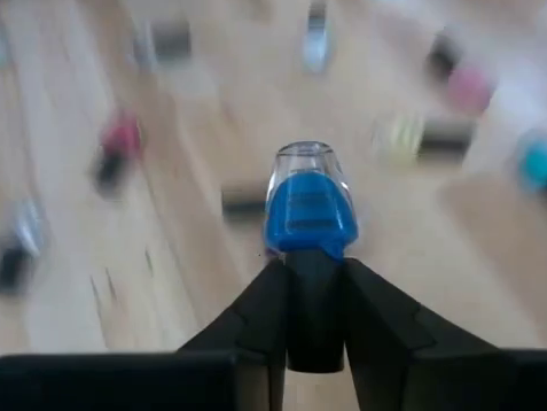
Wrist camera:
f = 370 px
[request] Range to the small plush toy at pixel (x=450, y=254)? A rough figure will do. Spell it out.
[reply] Small plush toy not found
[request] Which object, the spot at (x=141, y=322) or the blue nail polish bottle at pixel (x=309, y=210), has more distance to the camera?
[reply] The spot at (x=141, y=322)
